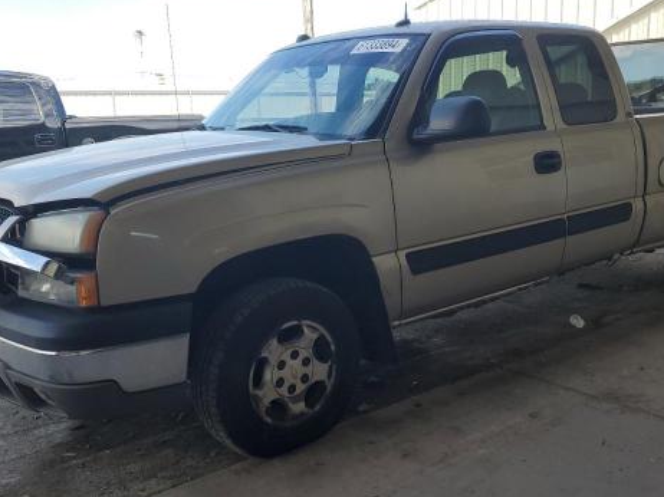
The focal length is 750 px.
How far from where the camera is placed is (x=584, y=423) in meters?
3.62

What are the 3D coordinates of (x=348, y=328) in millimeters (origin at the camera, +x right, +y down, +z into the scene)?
(78, 371, 3484)

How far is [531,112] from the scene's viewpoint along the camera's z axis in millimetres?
4261

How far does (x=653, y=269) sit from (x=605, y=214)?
7.97ft

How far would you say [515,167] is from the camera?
4.06 metres

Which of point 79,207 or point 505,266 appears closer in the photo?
point 79,207

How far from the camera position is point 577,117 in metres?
4.48

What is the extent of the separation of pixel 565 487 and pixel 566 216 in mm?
1840

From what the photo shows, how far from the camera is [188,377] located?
316 cm

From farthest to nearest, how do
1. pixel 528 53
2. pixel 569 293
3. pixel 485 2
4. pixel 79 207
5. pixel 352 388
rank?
pixel 485 2 > pixel 569 293 > pixel 528 53 > pixel 352 388 > pixel 79 207

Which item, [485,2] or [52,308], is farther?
[485,2]

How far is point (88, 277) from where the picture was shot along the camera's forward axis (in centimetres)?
278

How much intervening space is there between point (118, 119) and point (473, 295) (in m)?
7.51

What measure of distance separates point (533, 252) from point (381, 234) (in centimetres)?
117

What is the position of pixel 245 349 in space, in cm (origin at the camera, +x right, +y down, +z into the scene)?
(-36, 42, 313)

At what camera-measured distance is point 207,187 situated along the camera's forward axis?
3.02 m

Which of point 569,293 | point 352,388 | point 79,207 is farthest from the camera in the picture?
point 569,293

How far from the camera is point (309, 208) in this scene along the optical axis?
3270mm

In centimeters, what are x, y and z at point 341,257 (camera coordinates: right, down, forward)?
(5, 4, 354)

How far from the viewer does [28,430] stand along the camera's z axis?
3892mm

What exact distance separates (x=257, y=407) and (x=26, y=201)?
4.14 ft

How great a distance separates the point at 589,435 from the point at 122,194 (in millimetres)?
2362

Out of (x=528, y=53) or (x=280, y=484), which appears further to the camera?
(x=528, y=53)
